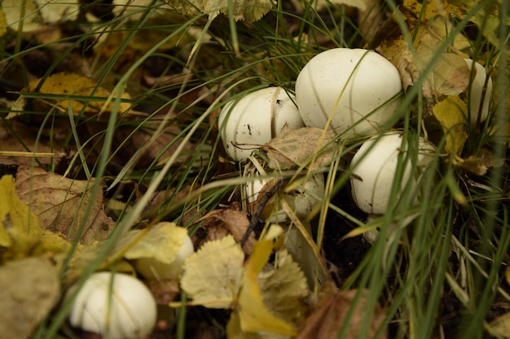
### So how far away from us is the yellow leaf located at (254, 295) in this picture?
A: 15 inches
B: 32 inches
A: 15 inches

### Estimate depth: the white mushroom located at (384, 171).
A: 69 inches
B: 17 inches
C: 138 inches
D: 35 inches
B: 17 inches

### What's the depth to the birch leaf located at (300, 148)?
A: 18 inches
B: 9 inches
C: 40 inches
A: 18 inches

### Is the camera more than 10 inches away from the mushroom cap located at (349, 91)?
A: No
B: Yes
B: Yes

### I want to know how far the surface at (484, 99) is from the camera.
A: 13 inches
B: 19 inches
B: 19 inches

